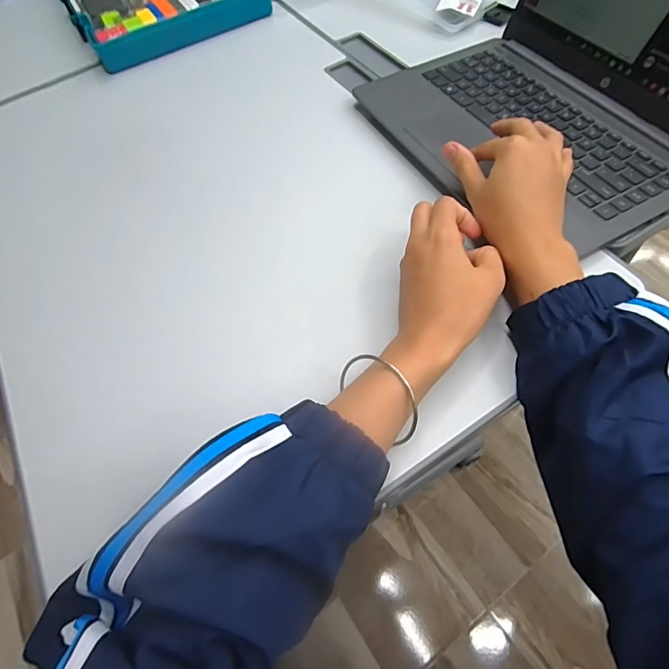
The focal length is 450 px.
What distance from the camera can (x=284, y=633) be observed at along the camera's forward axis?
236mm

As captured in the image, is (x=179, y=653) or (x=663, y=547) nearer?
(x=179, y=653)

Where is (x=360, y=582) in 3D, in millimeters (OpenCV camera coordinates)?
(50, 446, 835)

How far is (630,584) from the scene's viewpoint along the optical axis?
0.25 meters

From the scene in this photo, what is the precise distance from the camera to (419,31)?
1.885 feet

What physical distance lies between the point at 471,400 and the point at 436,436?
1.54 inches

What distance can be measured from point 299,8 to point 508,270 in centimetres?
55.2

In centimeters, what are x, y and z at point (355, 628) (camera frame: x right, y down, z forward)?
(3.8, 50.2, 80.0)

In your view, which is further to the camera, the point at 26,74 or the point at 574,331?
the point at 26,74

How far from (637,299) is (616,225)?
10.9 centimetres

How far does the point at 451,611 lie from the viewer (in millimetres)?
793

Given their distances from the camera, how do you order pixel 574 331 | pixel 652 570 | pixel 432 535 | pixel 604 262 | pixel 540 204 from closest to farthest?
pixel 652 570 < pixel 574 331 < pixel 540 204 < pixel 604 262 < pixel 432 535

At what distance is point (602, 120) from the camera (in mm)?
445

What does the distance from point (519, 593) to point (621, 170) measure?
73.5 centimetres

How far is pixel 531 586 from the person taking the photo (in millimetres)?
804

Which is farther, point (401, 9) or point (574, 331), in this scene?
point (401, 9)

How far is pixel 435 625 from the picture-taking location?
78.9cm

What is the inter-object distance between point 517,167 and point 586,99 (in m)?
0.23

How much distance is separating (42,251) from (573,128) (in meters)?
0.66

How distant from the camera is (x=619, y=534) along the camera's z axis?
0.26 m

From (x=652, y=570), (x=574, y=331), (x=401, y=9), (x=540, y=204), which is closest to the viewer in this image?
(x=652, y=570)

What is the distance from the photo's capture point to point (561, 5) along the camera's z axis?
0.48 metres

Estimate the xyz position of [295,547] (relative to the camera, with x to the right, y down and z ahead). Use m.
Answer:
(-0.020, 0.111, 0.242)
